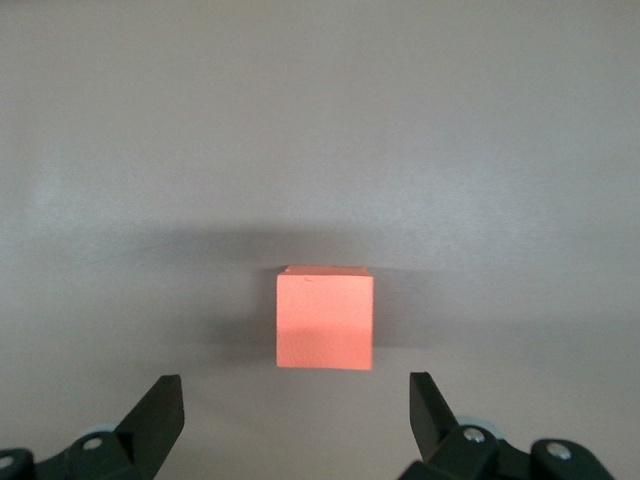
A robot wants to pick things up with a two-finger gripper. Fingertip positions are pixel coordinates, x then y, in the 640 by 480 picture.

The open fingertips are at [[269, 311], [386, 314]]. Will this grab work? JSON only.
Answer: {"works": true}

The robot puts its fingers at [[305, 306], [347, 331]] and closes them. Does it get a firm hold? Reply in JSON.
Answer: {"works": false, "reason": "too_narrow"}

